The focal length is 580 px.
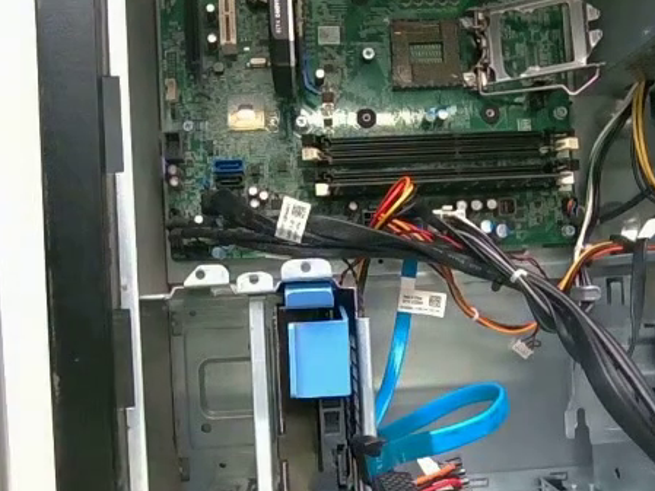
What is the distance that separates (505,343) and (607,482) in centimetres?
9.8

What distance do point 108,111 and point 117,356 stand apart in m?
0.08

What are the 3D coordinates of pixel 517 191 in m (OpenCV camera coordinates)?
(0.114, -0.032, 0.350)

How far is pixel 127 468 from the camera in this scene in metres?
0.18

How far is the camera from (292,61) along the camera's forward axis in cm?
28.2

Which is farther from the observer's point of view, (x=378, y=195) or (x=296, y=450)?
(x=378, y=195)

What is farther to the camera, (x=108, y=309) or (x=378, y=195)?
(x=378, y=195)

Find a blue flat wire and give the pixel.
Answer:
(448, 423)

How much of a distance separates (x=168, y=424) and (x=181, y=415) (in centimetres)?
2.3

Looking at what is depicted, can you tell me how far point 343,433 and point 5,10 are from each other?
335mm

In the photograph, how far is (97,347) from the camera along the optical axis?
0.18 meters

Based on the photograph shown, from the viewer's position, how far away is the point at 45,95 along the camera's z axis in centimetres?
18.3

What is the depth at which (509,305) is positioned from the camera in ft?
1.17

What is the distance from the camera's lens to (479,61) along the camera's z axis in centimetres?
35.3

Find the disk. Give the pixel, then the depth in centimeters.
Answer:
(315, 356), 19.8 centimeters

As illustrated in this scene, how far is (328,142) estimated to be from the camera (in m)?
0.34

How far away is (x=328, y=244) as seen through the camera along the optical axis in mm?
273

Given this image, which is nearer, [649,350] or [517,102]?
[649,350]

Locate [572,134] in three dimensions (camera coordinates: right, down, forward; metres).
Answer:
(0.144, -0.065, 0.345)
